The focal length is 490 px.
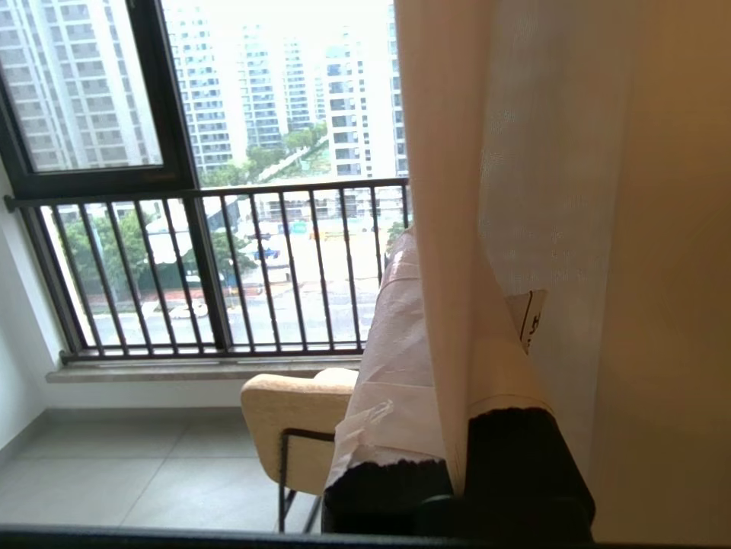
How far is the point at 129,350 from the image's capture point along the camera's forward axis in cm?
236.3

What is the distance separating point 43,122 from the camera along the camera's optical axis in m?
2.032

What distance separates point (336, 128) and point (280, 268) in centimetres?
63.2

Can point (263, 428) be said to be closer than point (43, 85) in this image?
Yes

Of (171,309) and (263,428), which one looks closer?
(263,428)

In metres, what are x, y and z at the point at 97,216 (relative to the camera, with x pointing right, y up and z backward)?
(-1.123, 0.241, -2.132)

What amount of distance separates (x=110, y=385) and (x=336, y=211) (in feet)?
4.358

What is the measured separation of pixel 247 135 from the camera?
1.953m

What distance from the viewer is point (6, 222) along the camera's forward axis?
82.74 inches

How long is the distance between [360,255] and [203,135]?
0.780 meters

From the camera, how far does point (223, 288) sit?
2.201m

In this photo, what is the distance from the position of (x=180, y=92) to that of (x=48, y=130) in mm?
588

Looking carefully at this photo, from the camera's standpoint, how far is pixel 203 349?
232.6 cm

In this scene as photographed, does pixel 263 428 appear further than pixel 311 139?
No

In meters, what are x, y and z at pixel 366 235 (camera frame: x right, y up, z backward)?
(0.008, 0.156, -2.024)

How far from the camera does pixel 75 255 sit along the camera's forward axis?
220.9cm

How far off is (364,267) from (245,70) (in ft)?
2.891

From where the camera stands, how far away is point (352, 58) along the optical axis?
1.794 meters

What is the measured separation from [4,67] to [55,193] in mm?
496

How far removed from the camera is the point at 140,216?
2110mm

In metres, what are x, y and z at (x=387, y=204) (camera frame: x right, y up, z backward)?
(0.089, 0.276, -1.961)
